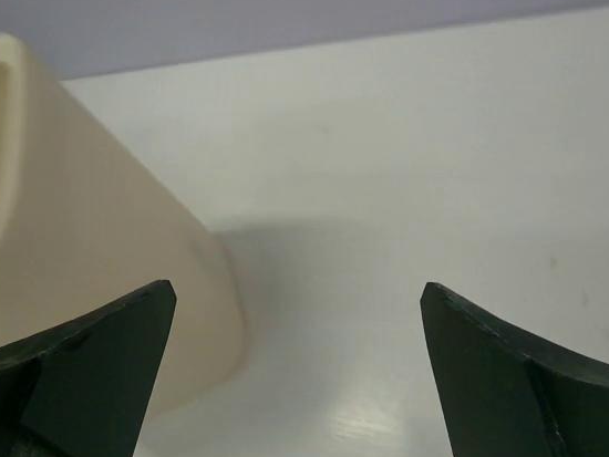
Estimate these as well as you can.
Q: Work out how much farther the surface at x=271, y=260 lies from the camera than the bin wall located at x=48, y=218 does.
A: approximately 23.1 cm
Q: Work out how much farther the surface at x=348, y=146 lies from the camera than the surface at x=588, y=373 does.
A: approximately 41.6 cm
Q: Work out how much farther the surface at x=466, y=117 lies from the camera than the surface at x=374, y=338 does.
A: approximately 7.2 cm
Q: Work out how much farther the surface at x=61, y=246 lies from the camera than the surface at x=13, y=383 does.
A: approximately 15.3 cm
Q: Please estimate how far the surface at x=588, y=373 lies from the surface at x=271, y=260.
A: approximately 39.1 cm
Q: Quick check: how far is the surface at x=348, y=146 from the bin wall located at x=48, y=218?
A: approximately 33.2 cm
